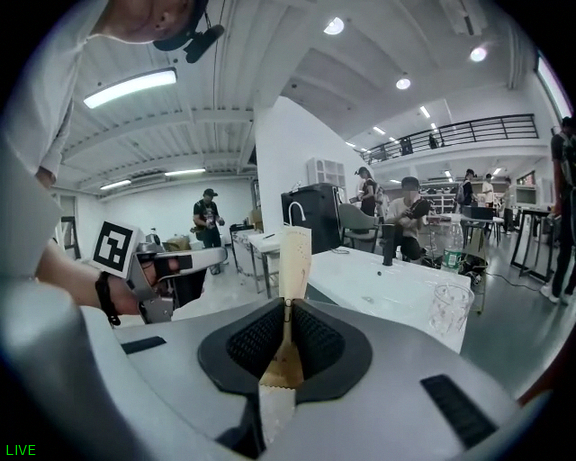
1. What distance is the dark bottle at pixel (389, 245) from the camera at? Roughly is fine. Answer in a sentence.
From the viewpoint of this photo, the dark bottle at pixel (389, 245) is 0.5 m away.
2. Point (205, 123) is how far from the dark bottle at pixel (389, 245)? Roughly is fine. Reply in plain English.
Straight-line distance, the dark bottle at pixel (389, 245) to point (205, 123): 3.1 m.
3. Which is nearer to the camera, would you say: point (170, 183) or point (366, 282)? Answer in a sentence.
Between point (170, 183) and point (366, 282), the one closer to the camera is point (366, 282).
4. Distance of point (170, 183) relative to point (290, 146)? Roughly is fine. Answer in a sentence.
Taking depth into account, point (290, 146) and point (170, 183) are 3.9 m apart.
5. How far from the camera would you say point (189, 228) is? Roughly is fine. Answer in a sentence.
Point (189, 228) has a depth from the camera of 4.0 m.
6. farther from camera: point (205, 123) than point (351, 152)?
No.
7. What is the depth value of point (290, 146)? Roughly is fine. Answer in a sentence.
In camera coordinates, point (290, 146) has a depth of 2.6 m.
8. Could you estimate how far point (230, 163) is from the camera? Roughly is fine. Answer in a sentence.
The distance from the camera to point (230, 163) is 3.8 m.
